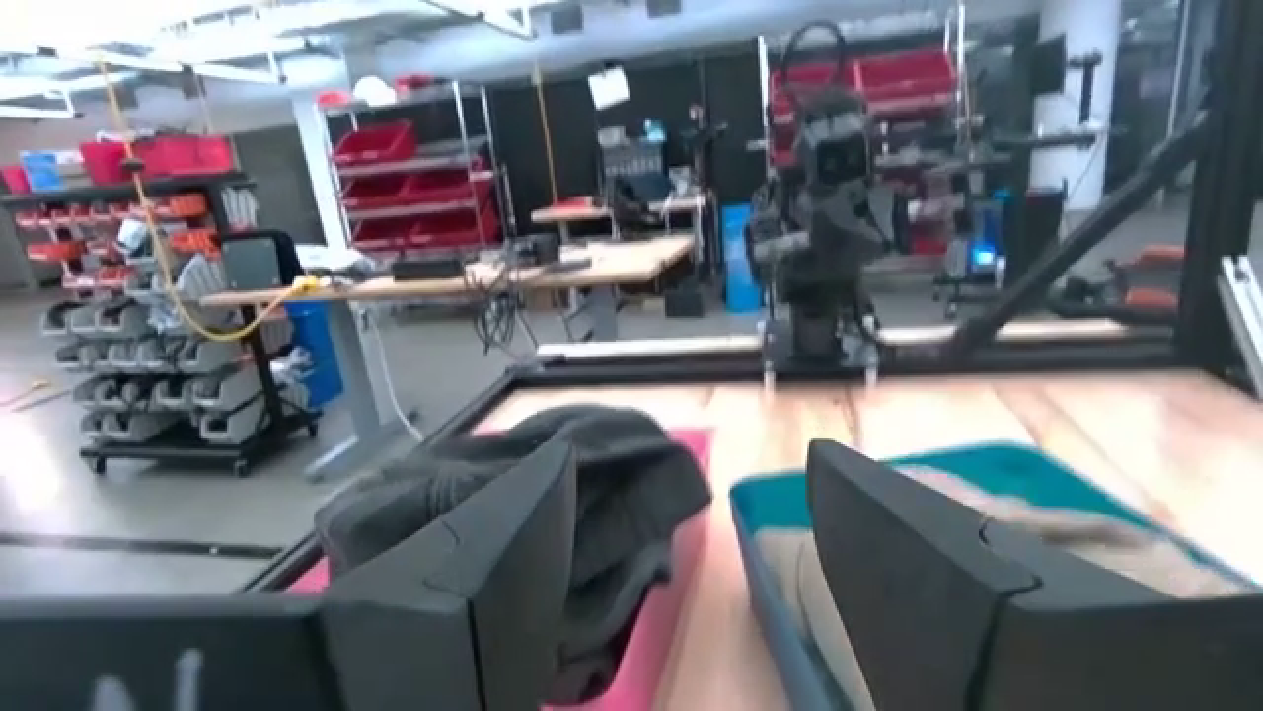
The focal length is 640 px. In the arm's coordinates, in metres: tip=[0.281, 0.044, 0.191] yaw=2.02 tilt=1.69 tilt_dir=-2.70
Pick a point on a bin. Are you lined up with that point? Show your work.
Bin: pixel (760, 518)
Where the gripper would land if lowered straight down: below the picture
Offset right in the picture ≈ 0.050 m
Offset up in the picture ≈ 0.241 m
Picture right, in the arm's axes = (cos(yaw), sin(yaw)) = (cos(2.02), sin(2.02)) = (-0.434, 0.901)
Picture up, in the arm's axes = (-sin(yaw), cos(yaw)) = (-0.901, -0.434)
Move = offset right * picture right + offset up * picture up = 0.050 * (-0.434, 0.901) + 0.241 * (-0.901, -0.434) = (-0.239, -0.060) m
Goal = tip + move = (0.281, 0.044) + (-0.239, -0.060) = (0.042, -0.016) m
Length of the move = sqrt((-0.239)^2 + (-0.060)^2) = 0.246 m
Lined up (within 0.02 m)? 0.246 >= 0.02, so no
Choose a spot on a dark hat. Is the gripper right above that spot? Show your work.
Dark hat: pixel (636, 498)
Where the gripper would land if lowered straight down: below the picture
Offset right in the picture ≈ -0.018 m
Offset up in the picture ≈ 0.174 m
Picture right, in the arm's axes = (cos(yaw), sin(yaw)) = (cos(2.02), sin(2.02)) = (-0.434, 0.901)
Picture up, in the arm's axes = (-sin(yaw), cos(yaw)) = (-0.901, -0.434)
Move = offset right * picture right + offset up * picture up = -0.018 * (-0.434, 0.901) + 0.174 * (-0.901, -0.434) = (-0.149, -0.092) m
Goal = tip + move = (0.281, 0.044) + (-0.149, -0.092) = (0.132, -0.048) m
Length of the move = sqrt((-0.149)^2 + (-0.092)^2) = 0.175 m
Lined up (within 0.02 m)? 0.175 >= 0.02, so no
